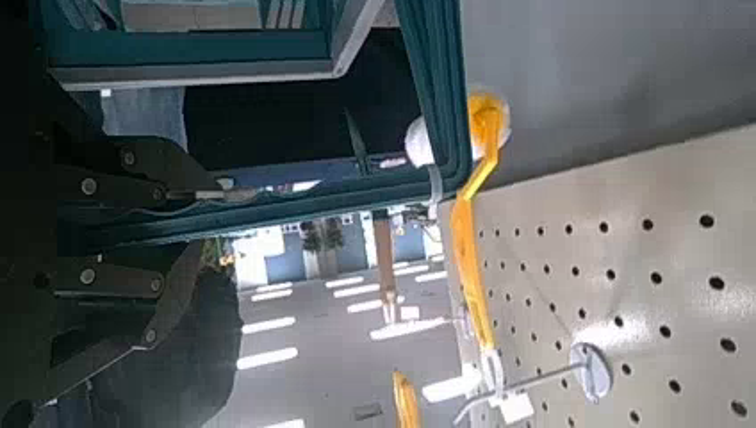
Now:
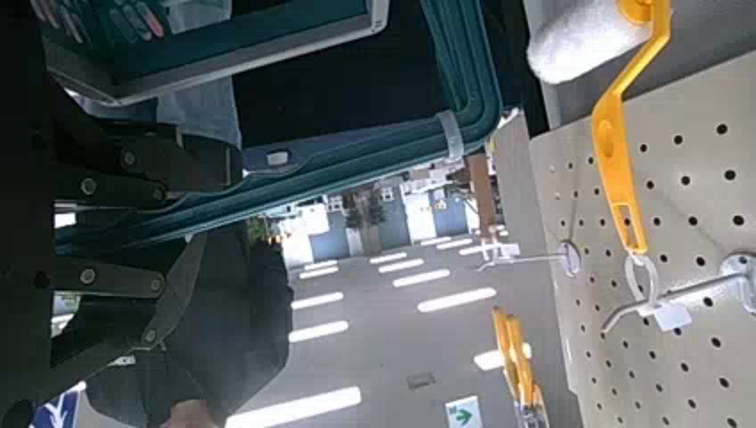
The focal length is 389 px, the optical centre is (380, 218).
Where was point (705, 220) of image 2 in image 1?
[560, 308]
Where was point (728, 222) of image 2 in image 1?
[575, 313]
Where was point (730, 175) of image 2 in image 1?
[575, 271]
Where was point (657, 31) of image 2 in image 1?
[488, 153]
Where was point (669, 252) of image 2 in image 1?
[537, 332]
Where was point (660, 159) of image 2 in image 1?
[530, 245]
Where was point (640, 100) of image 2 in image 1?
[516, 188]
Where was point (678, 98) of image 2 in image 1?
[540, 194]
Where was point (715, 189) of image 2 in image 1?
[567, 282]
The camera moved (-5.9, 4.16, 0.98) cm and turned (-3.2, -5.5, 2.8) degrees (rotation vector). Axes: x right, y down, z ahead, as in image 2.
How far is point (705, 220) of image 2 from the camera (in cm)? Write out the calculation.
In image 1: (560, 308)
Lens distortion: small
Without the rotation = (560, 308) rotated by (3.2, 5.5, -2.8) degrees = (609, 279)
Disparity in x = 609 - 705 = -96 px
Pixels from centre = 609 - 380 = 229 px
Depth = (focal length * move right - pixels from centre * move ahead) / disparity = (389 * (-5.9) - 229 * 0.98) / (-96) = (-2295.1 - 224.42) / (-96) = -2519.52 / (-96) = 26.2 cm
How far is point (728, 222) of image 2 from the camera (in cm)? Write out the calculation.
In image 1: (575, 313)
Lens distortion: small
Without the rotation = (575, 313) rotated by (3.2, 5.5, -2.8) degrees = (626, 284)
Disparity in x = 626 - 728 = -102 px
Pixels from centre = 626 - 380 = 246 px
Depth = (focal length * move right - pixels from centre * move ahead) / disparity = (389 * (-5.9) - 246 * 0.98) / (-102) = (-2295.1 - 241.08) / (-102) = -2536.18 / (-102) = 24.9 cm
